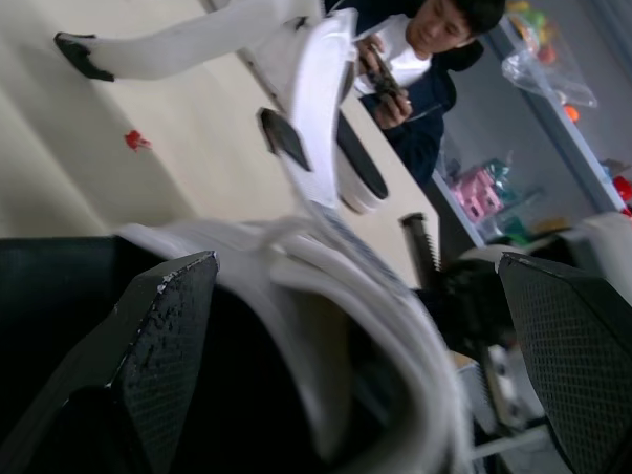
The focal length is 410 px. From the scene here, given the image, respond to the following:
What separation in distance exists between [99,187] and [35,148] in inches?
1.05

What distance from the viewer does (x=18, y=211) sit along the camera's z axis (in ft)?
0.47

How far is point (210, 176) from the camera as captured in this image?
0.804ft

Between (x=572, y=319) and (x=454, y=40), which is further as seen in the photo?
(x=454, y=40)

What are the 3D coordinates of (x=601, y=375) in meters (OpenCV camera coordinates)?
(0.045, 0.022, 0.064)

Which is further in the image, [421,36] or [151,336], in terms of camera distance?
[421,36]

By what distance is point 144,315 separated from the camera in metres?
0.07

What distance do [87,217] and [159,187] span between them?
0.05 m

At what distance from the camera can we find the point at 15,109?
0.16m

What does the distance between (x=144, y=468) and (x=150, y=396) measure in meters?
0.01

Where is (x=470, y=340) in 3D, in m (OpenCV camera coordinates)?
(0.075, 0.050, 0.198)

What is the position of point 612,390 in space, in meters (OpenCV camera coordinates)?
(0.045, 0.024, 0.062)

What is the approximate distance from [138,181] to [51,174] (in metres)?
0.04

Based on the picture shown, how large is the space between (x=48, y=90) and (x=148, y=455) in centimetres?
17.8

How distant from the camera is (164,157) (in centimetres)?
21.9

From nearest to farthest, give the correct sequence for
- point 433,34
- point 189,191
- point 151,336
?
point 151,336 → point 189,191 → point 433,34

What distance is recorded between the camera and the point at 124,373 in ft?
0.19

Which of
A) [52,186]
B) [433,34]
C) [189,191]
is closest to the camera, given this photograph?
[52,186]

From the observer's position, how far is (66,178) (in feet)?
0.54

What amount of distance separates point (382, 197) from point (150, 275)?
346 millimetres

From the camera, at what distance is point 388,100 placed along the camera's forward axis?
95.2 cm

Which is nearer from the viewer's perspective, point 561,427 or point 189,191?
point 561,427

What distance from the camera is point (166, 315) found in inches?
2.82
